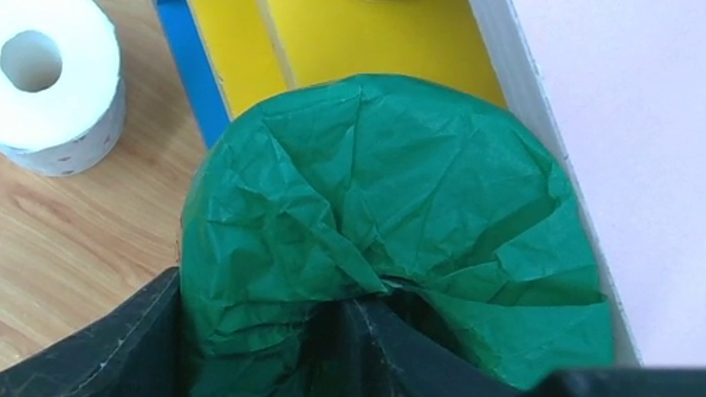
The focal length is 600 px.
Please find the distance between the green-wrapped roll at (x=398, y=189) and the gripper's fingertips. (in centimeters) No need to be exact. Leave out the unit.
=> 5
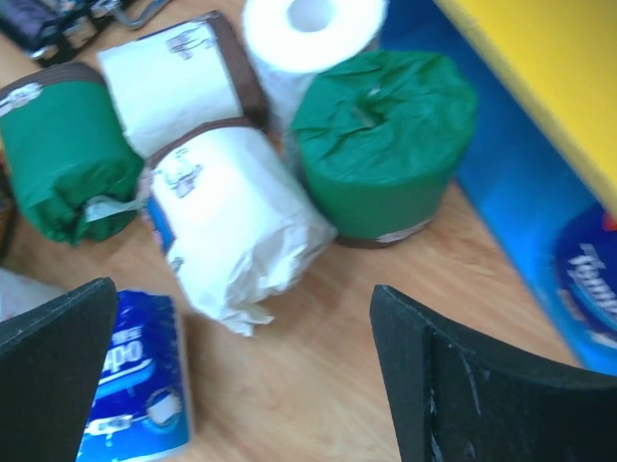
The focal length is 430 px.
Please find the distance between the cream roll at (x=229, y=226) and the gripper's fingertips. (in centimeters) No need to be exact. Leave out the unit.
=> 14
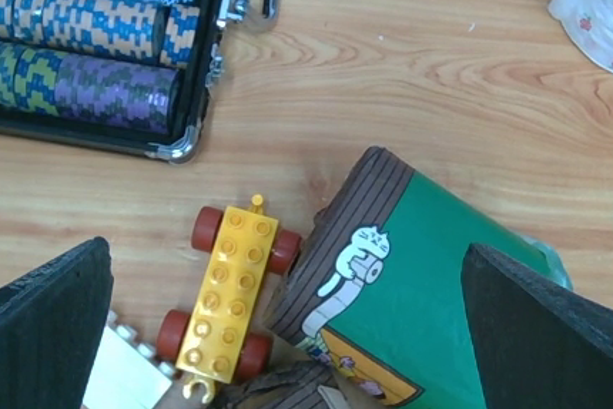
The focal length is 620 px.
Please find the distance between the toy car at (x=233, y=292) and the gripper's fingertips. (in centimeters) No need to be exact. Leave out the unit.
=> 21
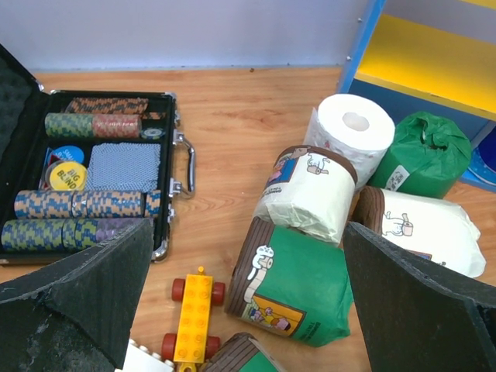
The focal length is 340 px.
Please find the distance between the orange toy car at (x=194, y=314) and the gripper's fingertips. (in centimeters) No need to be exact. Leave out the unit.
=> 27
